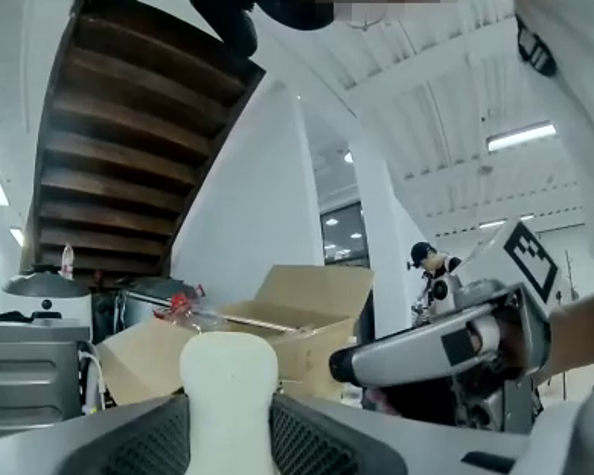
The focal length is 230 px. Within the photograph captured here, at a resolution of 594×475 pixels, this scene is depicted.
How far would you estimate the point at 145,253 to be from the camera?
1883 millimetres

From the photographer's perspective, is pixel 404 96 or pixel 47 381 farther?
pixel 404 96

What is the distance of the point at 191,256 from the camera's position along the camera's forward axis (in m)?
2.018

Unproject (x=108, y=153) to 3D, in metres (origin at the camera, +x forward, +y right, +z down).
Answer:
(1.250, -1.247, -0.660)

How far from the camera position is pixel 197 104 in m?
1.442

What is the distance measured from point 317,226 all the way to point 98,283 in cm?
198.4

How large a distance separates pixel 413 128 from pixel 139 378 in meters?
2.995

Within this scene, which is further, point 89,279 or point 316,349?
point 89,279

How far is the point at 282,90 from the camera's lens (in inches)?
63.31

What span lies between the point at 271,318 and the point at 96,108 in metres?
1.669

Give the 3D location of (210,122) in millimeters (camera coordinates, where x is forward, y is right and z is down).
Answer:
(1605, -599, -890)

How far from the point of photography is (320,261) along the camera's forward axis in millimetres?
1240

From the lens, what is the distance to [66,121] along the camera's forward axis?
972 millimetres

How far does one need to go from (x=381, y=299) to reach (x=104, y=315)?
2.366 meters

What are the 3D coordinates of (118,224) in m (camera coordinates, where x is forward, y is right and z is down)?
(1.556, -1.459, -0.167)

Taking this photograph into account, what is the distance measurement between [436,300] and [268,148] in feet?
5.127

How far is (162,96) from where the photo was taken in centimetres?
126.7

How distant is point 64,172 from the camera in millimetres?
1117

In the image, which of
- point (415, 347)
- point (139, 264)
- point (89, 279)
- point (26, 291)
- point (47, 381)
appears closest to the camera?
point (415, 347)

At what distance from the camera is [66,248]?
3.055 feet

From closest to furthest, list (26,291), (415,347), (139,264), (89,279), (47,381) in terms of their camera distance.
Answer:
1. (415,347)
2. (47,381)
3. (26,291)
4. (89,279)
5. (139,264)

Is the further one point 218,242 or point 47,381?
point 218,242

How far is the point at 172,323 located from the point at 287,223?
87.6cm
